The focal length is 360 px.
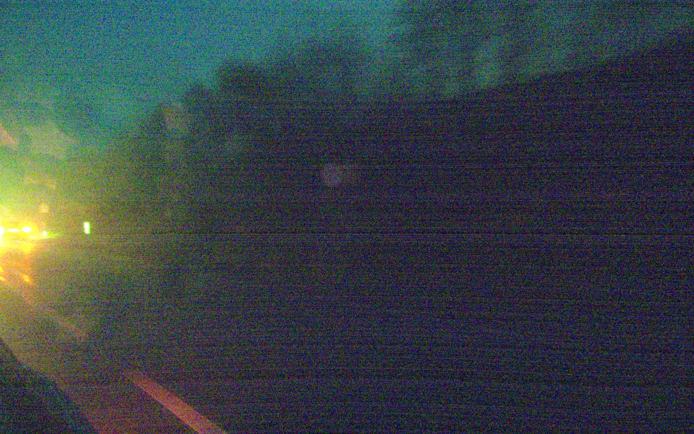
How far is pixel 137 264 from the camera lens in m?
13.2

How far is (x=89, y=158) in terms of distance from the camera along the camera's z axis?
60758 mm

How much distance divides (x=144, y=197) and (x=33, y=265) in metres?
15.1

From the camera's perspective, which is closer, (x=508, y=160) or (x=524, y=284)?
(x=524, y=284)

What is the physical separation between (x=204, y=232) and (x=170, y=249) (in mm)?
1930

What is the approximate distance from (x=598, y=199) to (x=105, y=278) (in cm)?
1293

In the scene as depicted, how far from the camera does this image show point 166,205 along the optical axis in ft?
83.1

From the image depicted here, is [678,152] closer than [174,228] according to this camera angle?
Yes

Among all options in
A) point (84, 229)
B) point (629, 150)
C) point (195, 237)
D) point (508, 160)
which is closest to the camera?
point (629, 150)

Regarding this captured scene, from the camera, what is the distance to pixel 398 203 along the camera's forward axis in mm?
12700

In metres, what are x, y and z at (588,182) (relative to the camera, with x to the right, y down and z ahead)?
(6.43, -0.84, 9.38)

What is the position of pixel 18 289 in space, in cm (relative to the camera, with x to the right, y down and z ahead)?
(-752, 166, 839)

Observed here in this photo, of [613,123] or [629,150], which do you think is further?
[613,123]

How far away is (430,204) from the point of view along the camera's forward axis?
11.7m

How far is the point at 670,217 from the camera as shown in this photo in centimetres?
731

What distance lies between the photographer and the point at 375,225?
12.1 m

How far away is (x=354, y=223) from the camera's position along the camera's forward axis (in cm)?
1292

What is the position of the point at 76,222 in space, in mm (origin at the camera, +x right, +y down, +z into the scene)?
(-29399, 684, 39993)

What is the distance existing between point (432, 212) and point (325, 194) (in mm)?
5879

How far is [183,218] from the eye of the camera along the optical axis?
23.3 metres

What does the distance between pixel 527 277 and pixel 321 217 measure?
863 cm

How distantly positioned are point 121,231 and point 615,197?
31164 millimetres

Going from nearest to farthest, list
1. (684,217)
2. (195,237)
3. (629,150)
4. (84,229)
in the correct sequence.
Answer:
(684,217) < (629,150) < (195,237) < (84,229)
